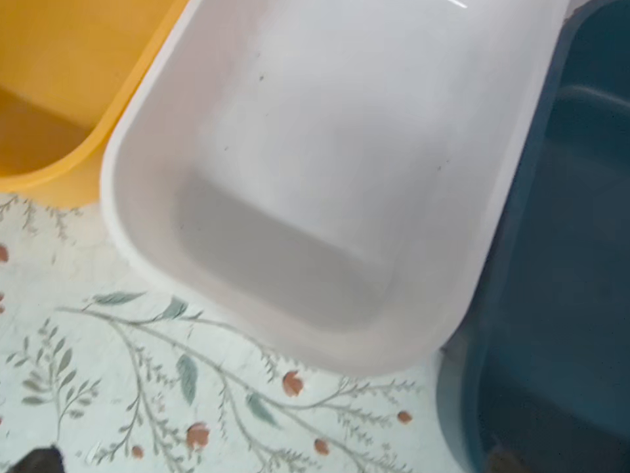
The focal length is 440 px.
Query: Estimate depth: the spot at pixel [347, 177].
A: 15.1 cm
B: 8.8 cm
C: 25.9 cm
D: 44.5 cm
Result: C
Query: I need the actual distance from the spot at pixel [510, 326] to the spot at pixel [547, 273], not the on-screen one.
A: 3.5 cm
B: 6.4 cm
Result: A
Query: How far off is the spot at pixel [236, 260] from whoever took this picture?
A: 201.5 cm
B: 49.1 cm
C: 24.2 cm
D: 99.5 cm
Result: C
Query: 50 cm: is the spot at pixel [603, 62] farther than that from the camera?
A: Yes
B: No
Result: B
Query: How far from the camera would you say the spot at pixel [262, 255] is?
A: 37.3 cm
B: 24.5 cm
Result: B
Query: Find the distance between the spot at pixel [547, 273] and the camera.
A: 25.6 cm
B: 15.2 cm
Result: A
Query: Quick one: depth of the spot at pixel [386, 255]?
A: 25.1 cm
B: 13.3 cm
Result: A
